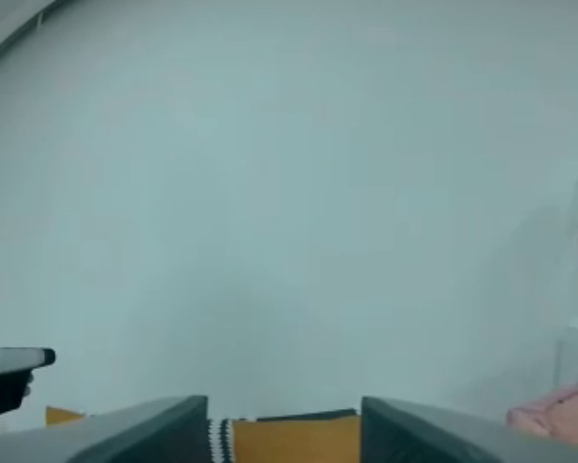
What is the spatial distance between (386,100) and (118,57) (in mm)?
1033

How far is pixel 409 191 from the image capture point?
0.796m

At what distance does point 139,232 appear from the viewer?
866 millimetres

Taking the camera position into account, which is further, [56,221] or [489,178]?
[56,221]

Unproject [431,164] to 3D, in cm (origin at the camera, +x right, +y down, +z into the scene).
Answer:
(44.4, -21.7, 79.3)

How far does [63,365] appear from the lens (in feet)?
2.886

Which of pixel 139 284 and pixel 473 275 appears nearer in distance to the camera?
pixel 473 275

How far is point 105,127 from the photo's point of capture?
2.934 feet

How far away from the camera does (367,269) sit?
2.616ft

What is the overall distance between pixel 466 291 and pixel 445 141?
48.4cm

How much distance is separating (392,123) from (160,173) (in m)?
0.770

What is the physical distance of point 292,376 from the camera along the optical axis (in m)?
0.799

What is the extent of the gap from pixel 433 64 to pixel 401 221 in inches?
22.15

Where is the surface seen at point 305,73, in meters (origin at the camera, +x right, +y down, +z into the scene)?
(0.053, -0.518, 0.838)

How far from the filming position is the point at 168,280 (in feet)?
2.787

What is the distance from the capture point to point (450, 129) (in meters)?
0.791

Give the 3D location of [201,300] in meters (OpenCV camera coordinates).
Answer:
(-0.288, 0.221, 0.836)

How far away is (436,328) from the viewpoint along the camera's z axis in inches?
30.29

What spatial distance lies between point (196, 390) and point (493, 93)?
149.0cm

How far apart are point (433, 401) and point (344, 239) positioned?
2.142 ft
